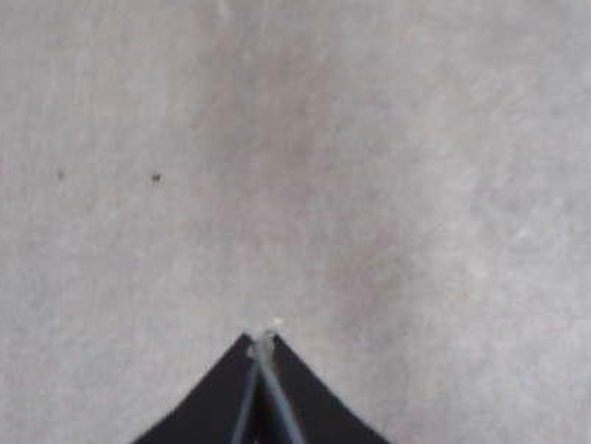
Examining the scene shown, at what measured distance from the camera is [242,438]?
0.099 m

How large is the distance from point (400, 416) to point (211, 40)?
0.266m

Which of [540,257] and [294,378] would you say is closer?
[294,378]

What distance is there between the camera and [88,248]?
0.361m

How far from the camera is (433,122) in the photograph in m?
0.478

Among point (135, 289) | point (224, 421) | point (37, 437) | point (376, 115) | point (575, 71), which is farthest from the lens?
point (575, 71)

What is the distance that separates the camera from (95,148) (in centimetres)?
37.5

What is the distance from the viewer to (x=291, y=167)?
42.4 centimetres

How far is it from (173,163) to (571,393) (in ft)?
1.040

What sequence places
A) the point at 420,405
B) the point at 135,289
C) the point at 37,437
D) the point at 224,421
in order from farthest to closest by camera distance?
the point at 420,405 → the point at 135,289 → the point at 37,437 → the point at 224,421

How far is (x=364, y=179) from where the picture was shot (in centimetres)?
44.4

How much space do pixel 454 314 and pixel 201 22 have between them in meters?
0.254

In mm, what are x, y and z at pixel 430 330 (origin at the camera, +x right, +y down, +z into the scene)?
(89, 71, 438)

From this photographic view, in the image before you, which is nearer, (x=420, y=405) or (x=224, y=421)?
(x=224, y=421)

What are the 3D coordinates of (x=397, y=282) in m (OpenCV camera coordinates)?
(0.067, 0.040, 0.436)

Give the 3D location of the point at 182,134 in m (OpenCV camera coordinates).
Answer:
(-0.069, -0.054, 0.399)

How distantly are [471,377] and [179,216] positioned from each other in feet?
0.723

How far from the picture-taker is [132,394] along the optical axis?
0.354 meters

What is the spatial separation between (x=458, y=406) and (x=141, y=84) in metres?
0.286

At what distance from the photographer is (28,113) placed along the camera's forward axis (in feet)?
1.193

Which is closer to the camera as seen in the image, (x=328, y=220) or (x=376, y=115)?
(x=328, y=220)

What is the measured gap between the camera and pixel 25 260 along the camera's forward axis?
0.346m
